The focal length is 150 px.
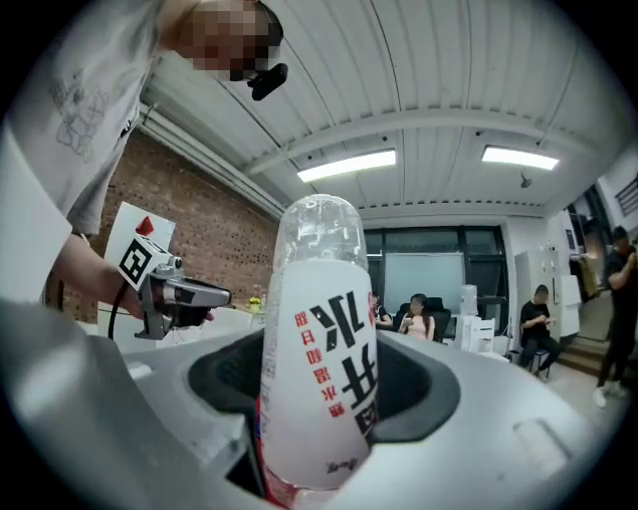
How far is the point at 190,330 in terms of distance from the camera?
5.015 ft

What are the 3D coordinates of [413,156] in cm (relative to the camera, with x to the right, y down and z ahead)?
(124.9, -131.6, 160.5)

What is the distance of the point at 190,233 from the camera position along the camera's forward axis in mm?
1668

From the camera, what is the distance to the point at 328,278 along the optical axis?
0.07 meters

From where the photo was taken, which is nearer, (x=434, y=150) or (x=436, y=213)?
(x=434, y=150)

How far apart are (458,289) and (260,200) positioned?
4068mm

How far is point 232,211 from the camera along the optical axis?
88.62 inches

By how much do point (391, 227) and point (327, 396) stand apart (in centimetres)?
349.5

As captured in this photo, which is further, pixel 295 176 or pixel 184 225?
pixel 295 176

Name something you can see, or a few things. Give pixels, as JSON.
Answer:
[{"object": "bottle", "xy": [320, 340]}]

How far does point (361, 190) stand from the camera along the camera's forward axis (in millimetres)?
2531

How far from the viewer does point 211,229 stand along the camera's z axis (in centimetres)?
194.5

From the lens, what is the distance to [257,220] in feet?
8.96

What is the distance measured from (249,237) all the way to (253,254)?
32.2cm

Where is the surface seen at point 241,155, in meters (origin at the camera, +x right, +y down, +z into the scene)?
(-1.175, -1.517, 1.914)

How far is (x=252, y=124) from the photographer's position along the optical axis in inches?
56.38

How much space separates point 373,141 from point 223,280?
285.9cm

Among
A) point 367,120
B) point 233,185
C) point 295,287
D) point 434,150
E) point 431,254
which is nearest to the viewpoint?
point 295,287
